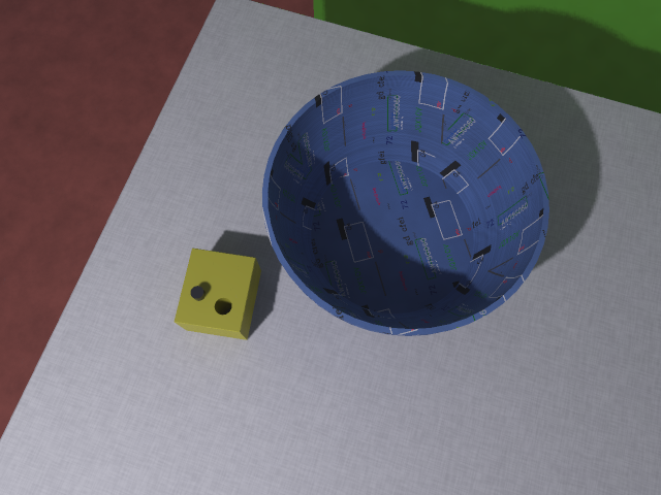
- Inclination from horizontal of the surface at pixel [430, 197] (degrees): 0
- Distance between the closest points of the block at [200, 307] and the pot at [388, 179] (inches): 1.1
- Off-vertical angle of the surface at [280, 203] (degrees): 15
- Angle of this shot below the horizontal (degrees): 72
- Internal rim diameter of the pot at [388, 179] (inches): 8.0
